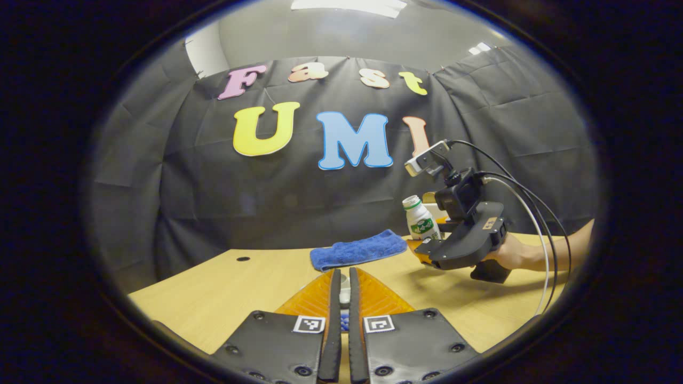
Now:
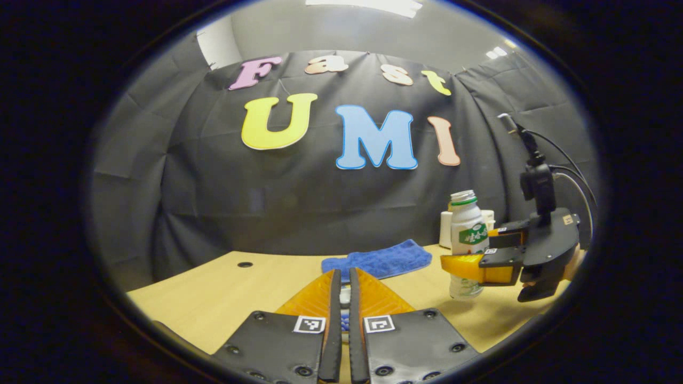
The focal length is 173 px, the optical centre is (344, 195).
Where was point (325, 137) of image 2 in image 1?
[308, 141]
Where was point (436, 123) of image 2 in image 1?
[411, 122]
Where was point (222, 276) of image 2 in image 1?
[220, 271]
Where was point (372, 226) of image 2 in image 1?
[354, 220]
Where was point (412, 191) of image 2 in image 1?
[389, 186]
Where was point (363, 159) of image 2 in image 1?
[342, 160]
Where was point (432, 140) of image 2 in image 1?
[407, 139]
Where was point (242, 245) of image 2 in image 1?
[238, 242]
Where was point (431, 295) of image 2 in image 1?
[405, 275]
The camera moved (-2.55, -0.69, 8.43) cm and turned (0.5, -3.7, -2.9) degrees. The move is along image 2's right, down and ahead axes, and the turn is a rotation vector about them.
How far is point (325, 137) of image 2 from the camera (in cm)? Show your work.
Same point in image 1: (308, 141)
Lens distortion: too large to triangulate
Estimated depth ≈ 63.7 cm
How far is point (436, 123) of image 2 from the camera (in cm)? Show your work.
Same point in image 1: (411, 122)
Lens distortion: too large to triangulate
Estimated depth ≈ 72.0 cm
